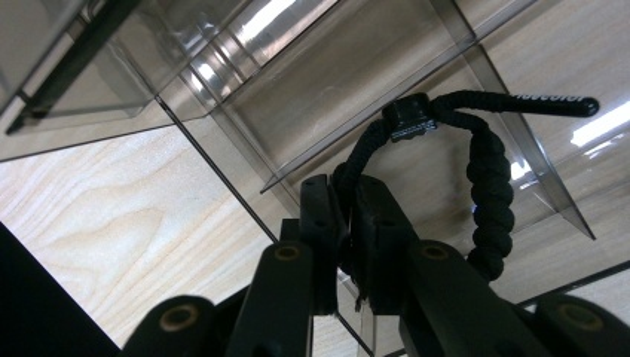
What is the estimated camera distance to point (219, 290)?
0.15m

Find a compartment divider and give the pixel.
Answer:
[379,110]

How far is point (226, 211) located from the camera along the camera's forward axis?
133mm

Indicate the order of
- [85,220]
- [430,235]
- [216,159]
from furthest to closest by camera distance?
[85,220]
[430,235]
[216,159]

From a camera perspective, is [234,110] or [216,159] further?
[234,110]

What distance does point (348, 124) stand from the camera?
111 mm

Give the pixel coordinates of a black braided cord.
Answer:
(491, 185)

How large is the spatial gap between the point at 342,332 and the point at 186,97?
4.45 inches

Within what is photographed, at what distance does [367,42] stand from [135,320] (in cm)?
16.9

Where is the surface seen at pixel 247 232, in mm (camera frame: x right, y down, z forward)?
(-28, 22, 133)

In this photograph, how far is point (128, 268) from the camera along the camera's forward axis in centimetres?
15.3

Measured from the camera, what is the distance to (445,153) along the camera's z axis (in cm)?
10.8

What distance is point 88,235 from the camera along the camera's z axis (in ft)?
0.50

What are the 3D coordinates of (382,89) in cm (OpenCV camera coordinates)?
(2.2, -2.9, 10.6)

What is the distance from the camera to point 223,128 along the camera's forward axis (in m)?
0.12

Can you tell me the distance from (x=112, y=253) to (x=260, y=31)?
123 millimetres

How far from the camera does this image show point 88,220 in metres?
0.15

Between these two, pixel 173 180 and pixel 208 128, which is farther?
pixel 173 180

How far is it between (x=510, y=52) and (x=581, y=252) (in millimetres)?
72
